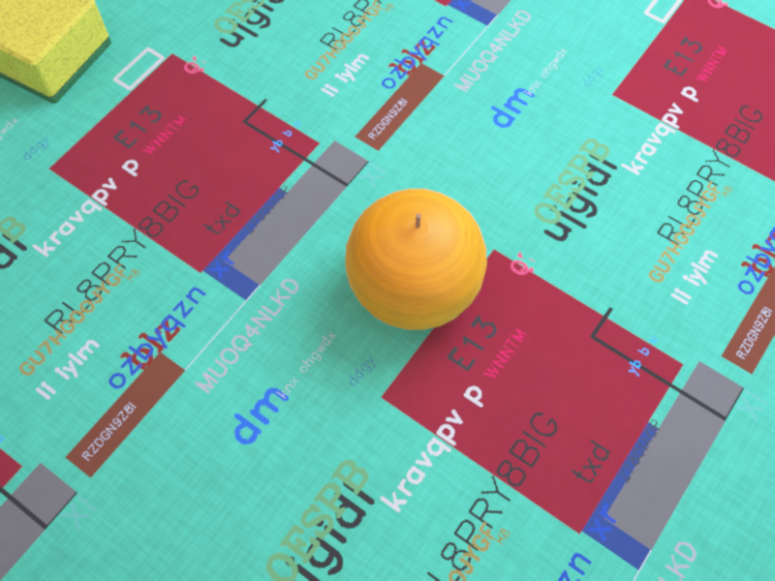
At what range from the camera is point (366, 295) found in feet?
1.44

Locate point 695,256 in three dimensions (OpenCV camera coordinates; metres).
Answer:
(0.176, -0.020, 0.499)

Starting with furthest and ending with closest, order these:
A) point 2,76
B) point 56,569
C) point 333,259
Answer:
point 2,76
point 333,259
point 56,569

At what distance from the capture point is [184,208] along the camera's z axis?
0.51 meters

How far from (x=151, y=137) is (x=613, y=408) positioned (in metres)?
0.32

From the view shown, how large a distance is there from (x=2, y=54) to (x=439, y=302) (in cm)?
31.1

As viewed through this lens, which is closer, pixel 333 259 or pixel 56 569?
pixel 56 569

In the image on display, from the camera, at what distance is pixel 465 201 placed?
51.5 centimetres

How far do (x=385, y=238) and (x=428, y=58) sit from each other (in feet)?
0.61

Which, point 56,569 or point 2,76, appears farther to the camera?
point 2,76

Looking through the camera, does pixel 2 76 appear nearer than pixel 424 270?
No

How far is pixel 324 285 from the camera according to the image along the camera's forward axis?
0.49 m

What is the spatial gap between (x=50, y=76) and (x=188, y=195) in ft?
0.38

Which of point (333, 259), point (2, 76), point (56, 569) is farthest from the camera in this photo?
point (2, 76)

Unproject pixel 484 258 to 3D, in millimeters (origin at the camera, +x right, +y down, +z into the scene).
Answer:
(50, -17, 447)

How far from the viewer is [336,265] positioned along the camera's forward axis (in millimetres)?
496

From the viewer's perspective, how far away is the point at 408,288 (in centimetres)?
42.6

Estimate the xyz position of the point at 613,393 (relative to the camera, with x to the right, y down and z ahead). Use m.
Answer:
(0.120, 0.055, 0.462)

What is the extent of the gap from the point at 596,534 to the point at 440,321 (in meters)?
0.13

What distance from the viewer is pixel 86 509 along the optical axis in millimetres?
435

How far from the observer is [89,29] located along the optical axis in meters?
0.54

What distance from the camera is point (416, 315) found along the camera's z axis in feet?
1.43

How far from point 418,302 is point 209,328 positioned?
124 mm
